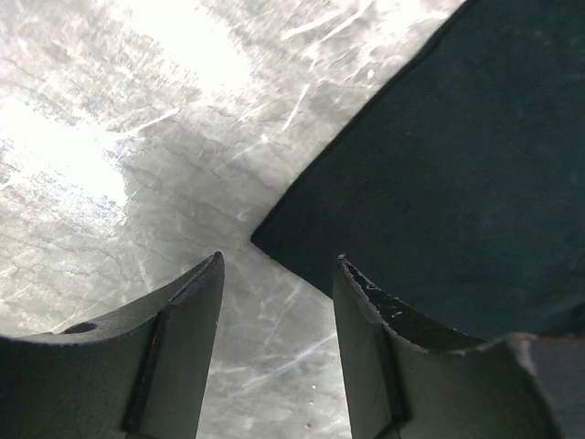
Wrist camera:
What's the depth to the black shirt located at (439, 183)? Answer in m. 0.17
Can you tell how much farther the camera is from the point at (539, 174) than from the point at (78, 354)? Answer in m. 0.14
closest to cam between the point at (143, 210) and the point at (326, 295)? point at (143, 210)
